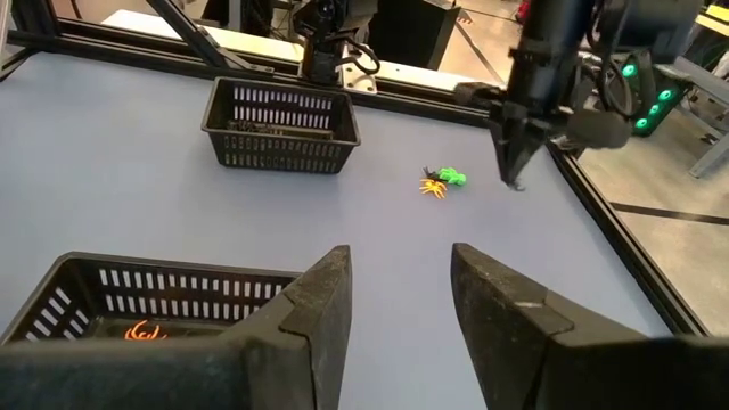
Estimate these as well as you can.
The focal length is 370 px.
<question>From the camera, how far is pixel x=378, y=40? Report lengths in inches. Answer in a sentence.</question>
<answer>I'd say 98.2 inches.</answer>
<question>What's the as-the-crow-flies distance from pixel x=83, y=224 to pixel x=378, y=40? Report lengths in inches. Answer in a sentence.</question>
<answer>That's roughly 97.8 inches.</answer>
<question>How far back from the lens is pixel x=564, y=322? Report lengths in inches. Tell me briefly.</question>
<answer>Somewhere near 2.5 inches.</answer>
